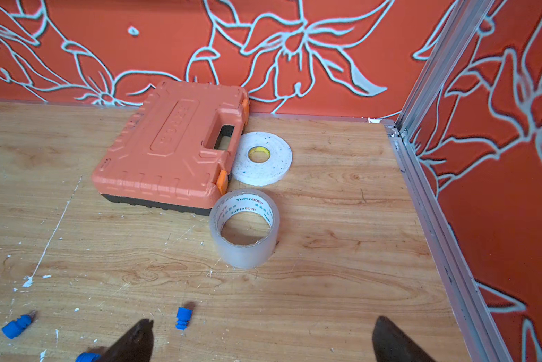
**Question:** Does the stopper at (183, 316) appear on the left or right relative to the tool tip?
**Answer:** left

**Question:** How far forward along the gripper's pointing direction does the stopper at (183, 316) sit relative to the gripper's fingertips? A rough figure will do. Write numbers in words.
**Answer:** one hundred twenty-two millimetres

